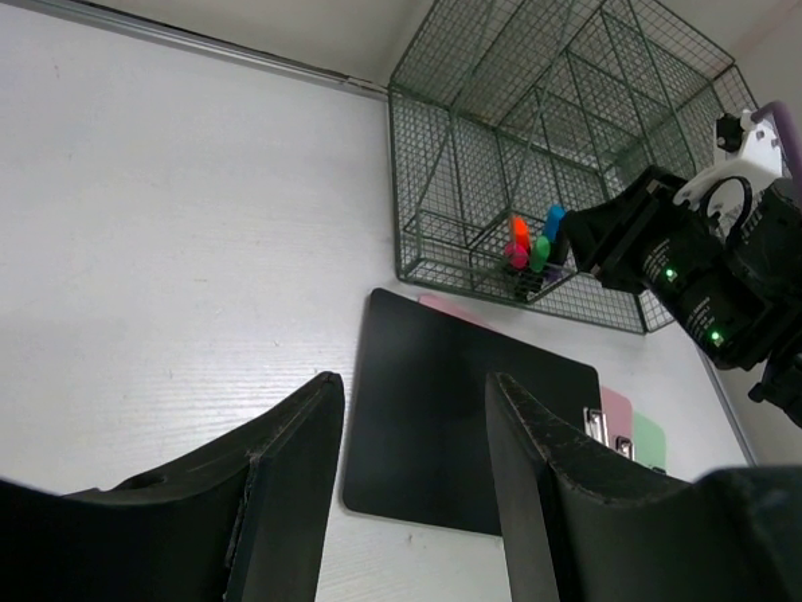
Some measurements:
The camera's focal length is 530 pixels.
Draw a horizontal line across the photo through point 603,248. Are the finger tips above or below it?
below

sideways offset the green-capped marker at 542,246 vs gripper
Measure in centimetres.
right 11.9 cm

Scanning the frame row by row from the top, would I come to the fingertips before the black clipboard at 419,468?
yes

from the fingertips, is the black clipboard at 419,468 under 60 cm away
yes

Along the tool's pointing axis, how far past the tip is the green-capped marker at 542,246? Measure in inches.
~12.8 in

